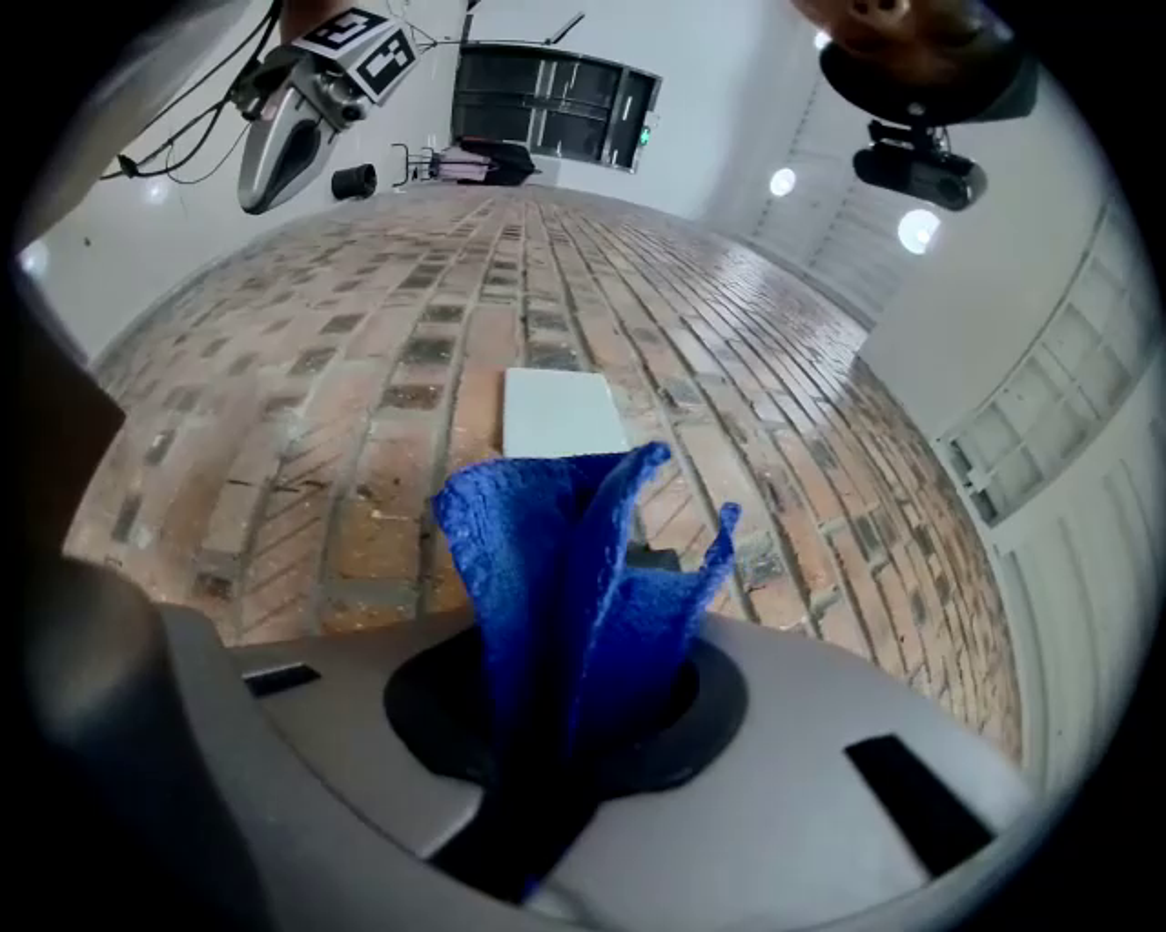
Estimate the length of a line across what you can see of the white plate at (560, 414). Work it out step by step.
Physical span ≈ 9.0 cm
Opposite edges: (501, 413), (618, 413)
Apparent span = 618 - 501 = 117 px
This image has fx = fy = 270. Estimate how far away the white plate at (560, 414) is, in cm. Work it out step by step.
Distance from the camera = focal length × physical span / apparent span = 270 × 9.0 / 117 = 20.8 cm
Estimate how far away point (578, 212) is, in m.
1.072
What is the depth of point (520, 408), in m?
0.200
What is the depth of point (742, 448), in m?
0.239
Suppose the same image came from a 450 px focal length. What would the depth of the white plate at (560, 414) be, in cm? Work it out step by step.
Distance from the camera = focal length × physical span / apparent span = 450 × 9.0 / 117 = 34.6 cm
